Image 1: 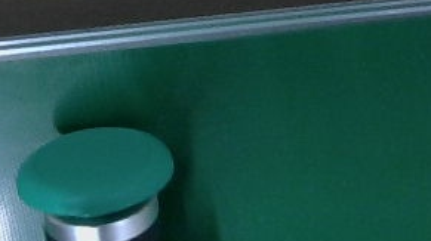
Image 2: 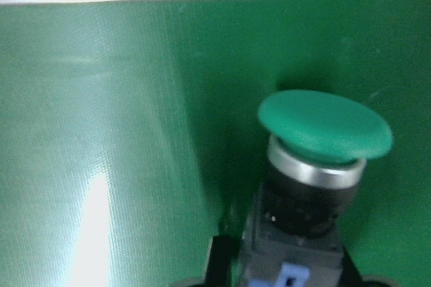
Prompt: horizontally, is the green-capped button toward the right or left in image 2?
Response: right

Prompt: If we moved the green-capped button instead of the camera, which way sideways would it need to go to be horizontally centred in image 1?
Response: right

